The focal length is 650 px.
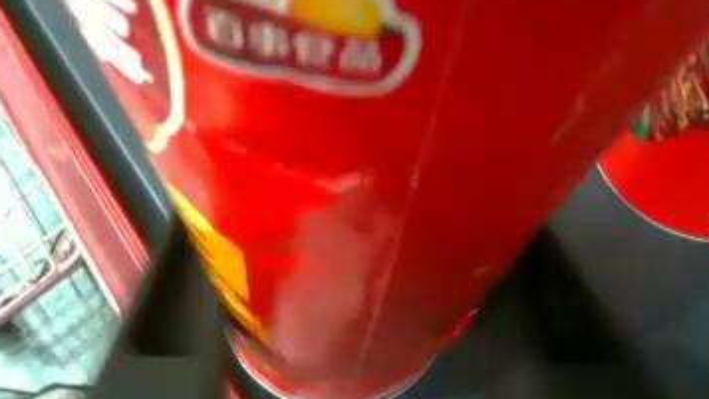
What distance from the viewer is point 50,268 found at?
98.6 cm

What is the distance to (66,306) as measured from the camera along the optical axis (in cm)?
101.8

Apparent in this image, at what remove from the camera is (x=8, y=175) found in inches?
42.69

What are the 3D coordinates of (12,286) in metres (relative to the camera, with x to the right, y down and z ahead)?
(-0.557, 0.143, 1.012)

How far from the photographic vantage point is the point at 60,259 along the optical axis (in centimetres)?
98.5

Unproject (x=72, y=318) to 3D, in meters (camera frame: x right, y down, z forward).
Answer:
(-0.456, 0.193, 1.012)

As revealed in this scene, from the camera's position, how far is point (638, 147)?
0.194 meters

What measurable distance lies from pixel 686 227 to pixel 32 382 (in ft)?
3.392

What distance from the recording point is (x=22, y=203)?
1.064 metres

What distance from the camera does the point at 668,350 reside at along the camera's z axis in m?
0.195

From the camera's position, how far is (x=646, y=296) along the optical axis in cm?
20.1

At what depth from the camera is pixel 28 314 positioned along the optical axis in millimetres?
1015

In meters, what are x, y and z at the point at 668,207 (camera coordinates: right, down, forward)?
(0.092, 0.002, 0.202)
